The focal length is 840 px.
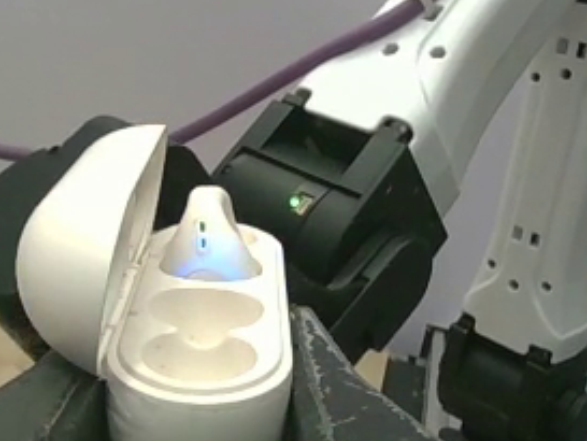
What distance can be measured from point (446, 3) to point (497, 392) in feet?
0.840

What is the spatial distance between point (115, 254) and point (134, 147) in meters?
0.022

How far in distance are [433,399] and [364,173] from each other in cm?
47.8

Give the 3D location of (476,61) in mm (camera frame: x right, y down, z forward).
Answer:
(69, -61, 320)

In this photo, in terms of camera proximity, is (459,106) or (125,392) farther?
(459,106)

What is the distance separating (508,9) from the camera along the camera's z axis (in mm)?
326

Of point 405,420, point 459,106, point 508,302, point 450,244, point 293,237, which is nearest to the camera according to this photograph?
point 405,420

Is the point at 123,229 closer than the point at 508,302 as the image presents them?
Yes

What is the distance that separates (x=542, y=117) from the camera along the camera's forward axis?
1.476 ft

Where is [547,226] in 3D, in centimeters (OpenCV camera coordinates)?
(13.7, 0.3, 46.1)

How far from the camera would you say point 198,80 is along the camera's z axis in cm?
82.0

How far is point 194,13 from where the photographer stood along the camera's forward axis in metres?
0.802

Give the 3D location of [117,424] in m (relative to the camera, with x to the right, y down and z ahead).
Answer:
(-0.022, 0.025, 0.104)

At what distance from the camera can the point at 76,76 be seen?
2.774ft

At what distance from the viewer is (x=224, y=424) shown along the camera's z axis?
10.0 centimetres

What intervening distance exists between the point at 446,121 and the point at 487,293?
20.6 centimetres

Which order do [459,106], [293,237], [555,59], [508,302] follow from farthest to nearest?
[508,302] → [555,59] → [459,106] → [293,237]

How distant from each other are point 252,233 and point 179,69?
27.95 inches

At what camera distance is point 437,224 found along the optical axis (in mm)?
316

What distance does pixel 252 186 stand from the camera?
299 millimetres

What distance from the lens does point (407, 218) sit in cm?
30.0

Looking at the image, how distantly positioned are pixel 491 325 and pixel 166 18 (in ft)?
1.549

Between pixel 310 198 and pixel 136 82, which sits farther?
pixel 136 82
